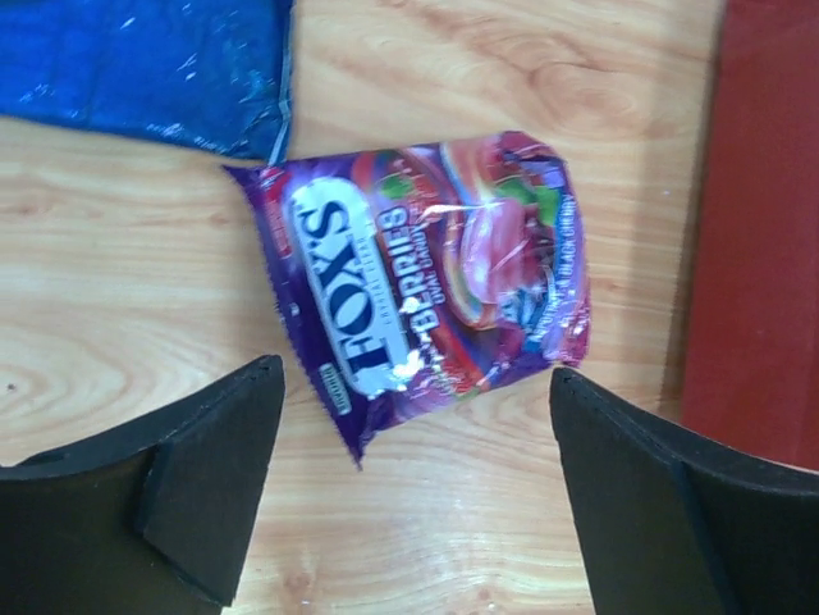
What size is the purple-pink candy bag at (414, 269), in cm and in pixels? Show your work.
Actual size ≈ 14.4 cm
Edge pixels: (283, 318), (577, 210)
Size in pixels = √((577 − 283)² + (318 − 210)²) = 313 px
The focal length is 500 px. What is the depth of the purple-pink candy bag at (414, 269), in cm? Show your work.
Distance from the camera = focal length × actual size / size in pixels = 500 × 14.4 / 313 = 23.0 cm
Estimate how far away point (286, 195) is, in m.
0.206
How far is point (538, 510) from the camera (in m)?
0.257
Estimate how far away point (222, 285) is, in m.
0.222
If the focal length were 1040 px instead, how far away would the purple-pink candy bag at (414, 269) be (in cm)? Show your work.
Distance from the camera = focal length × actual size / size in pixels = 1040 × 14.4 / 313 = 47.8 cm
